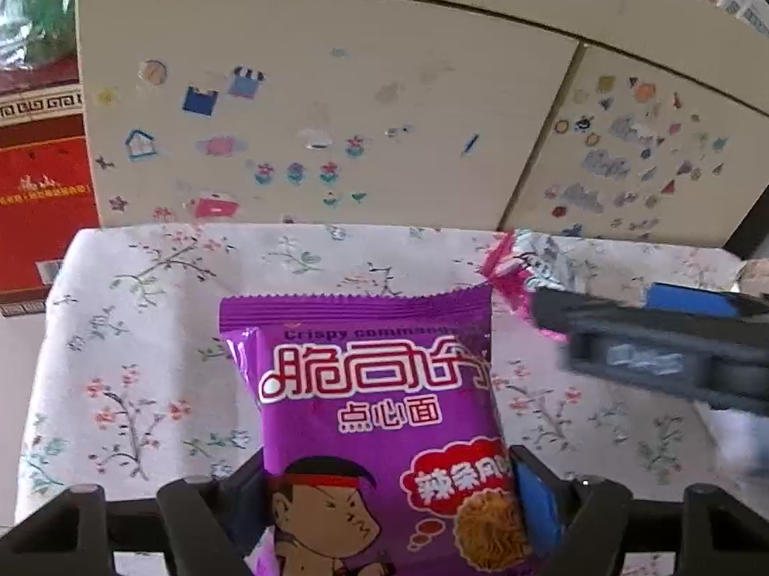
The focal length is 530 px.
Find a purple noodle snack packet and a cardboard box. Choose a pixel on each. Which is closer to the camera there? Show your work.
Purple noodle snack packet: at (393, 491), depth ≈ 12.0 cm
Cardboard box: at (9, 136), depth ≈ 35.9 cm
Compare the depths: 12.0 < 35.9
Closer: purple noodle snack packet
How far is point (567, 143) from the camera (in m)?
0.31
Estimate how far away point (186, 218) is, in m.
0.29
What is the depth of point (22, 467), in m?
0.18
